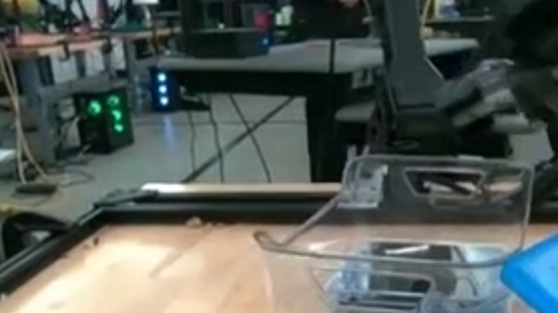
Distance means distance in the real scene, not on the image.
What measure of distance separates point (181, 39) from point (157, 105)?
4.08 m

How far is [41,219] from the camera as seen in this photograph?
755 millimetres

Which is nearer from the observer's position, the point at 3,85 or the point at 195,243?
the point at 195,243

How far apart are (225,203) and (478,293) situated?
490 mm

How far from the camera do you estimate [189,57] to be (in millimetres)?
1316

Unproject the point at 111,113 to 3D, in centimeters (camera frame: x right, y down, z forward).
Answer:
(-109.2, -27.2, 460.4)

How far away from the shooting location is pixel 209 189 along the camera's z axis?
0.88 m

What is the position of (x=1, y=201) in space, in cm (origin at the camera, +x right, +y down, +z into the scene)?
(-145.6, 25.4, 369.2)

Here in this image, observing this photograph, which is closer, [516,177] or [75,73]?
[516,177]

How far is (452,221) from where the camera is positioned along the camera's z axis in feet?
1.61

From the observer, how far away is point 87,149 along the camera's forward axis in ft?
14.95

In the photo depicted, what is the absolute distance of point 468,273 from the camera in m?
0.37

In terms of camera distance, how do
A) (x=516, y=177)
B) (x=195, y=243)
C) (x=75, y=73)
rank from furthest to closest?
(x=75, y=73) > (x=195, y=243) > (x=516, y=177)

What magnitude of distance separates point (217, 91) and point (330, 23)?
439 millimetres

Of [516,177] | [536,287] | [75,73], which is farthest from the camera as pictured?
[75,73]

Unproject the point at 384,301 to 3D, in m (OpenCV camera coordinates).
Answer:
(0.066, 0.091, 0.396)

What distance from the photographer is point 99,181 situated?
3.81m

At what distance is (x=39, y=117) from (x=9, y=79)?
30.6 centimetres

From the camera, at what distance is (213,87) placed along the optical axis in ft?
4.17

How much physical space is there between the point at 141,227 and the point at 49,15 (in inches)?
167.72

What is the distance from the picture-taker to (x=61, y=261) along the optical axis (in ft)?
2.35

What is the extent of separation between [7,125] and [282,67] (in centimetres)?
354.9
